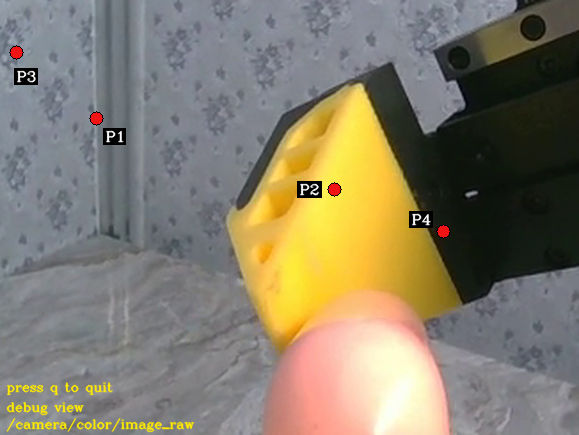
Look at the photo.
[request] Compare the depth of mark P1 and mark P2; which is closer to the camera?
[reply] mark P2
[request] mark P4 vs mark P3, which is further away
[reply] Mark P3 is deeper.
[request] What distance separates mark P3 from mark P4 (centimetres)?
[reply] ~67.3 cm
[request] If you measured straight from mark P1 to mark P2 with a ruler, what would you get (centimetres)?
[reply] Close to 76.0 cm.
